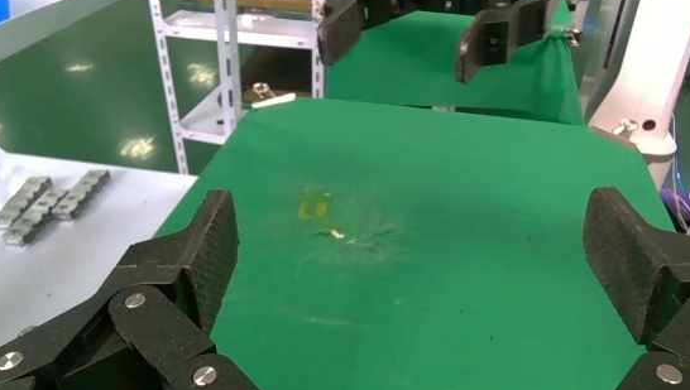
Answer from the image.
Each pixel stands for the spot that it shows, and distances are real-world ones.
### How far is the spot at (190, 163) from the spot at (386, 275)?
1.69 m

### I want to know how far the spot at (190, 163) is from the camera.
2.12 m

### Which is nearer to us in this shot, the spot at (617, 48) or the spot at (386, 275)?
the spot at (386, 275)

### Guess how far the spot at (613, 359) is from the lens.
0.49 m

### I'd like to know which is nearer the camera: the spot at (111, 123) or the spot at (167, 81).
the spot at (167, 81)

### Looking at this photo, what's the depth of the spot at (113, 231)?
0.79 m

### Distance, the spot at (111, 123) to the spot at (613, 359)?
2.33 m

